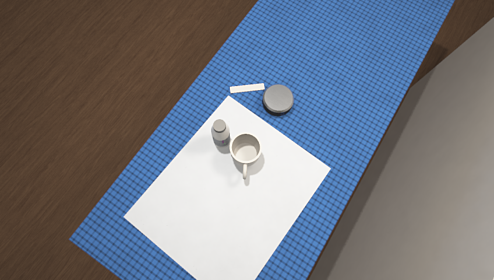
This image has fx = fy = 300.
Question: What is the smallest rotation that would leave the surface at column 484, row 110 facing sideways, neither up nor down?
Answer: 0 degrees

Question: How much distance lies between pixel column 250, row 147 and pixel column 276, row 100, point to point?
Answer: 0.145 metres

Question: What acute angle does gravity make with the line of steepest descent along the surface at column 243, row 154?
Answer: 90 degrees

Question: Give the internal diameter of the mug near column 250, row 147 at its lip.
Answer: 0.069 metres

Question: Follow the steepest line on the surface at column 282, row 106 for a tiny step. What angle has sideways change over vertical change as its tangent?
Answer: 90 degrees

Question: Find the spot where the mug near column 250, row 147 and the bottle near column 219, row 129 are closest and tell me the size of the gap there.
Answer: 0.012 metres

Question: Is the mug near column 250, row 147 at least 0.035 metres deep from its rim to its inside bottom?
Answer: yep

